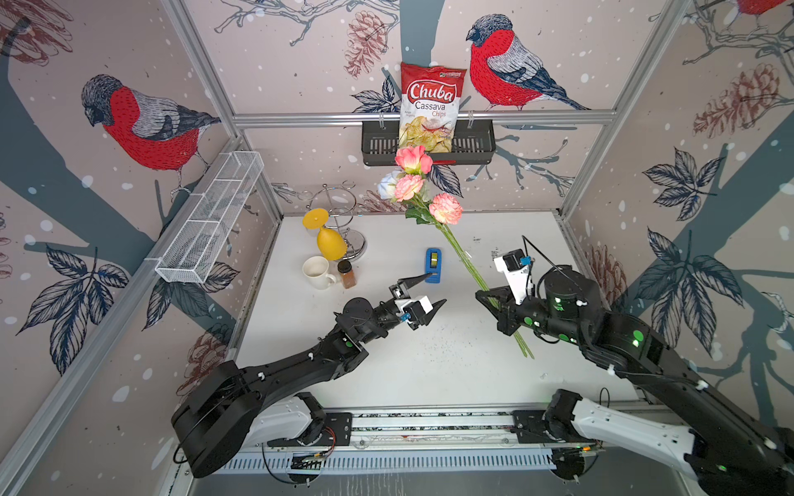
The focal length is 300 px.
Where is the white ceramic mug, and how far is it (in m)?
(315, 267), 0.989 m
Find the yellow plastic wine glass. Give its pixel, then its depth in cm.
(331, 244), 92.1 cm
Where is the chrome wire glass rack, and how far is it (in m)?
(339, 202), 1.234 m
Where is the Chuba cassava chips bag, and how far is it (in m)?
(429, 110), 0.857 m
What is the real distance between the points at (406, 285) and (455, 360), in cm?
35.8
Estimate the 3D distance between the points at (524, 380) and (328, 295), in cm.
64.4
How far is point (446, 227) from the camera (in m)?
0.657
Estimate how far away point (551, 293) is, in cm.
44.9
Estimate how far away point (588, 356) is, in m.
0.441
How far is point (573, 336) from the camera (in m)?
0.474
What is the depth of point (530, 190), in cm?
120.2
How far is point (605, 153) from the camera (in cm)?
102.7
